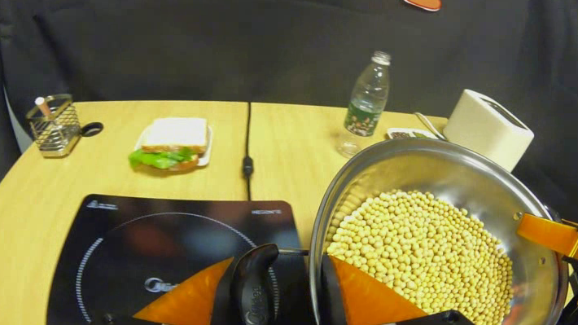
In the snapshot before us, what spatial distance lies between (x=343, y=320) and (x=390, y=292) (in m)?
0.030

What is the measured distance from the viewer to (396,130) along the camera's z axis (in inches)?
23.68

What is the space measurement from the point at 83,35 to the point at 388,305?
799mm

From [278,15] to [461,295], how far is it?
66.1 cm

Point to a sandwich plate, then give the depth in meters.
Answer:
(172, 147), 0.370 meters

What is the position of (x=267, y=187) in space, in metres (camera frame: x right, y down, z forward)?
(-0.034, 0.045, 0.405)

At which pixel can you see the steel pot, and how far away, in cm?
[457,179], 23.2 cm

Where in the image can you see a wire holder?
(54, 126)

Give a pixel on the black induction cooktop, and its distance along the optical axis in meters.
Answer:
(138, 243), 0.231 meters

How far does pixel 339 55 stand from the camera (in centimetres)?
63.1

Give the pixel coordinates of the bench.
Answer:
(26, 226)

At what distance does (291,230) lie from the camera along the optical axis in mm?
290

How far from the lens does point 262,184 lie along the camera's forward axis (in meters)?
0.408

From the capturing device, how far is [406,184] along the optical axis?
0.777ft

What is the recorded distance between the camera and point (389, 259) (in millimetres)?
182

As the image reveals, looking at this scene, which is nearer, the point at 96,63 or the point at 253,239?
the point at 253,239

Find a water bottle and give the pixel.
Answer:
[366,97]

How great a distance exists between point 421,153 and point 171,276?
27.1 cm

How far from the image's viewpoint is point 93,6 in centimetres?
38.9

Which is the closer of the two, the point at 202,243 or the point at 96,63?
the point at 202,243

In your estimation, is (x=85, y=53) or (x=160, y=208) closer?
(x=160, y=208)

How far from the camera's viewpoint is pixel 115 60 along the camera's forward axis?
0.519 meters

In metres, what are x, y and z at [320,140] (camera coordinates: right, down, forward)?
(0.066, -0.052, 0.541)
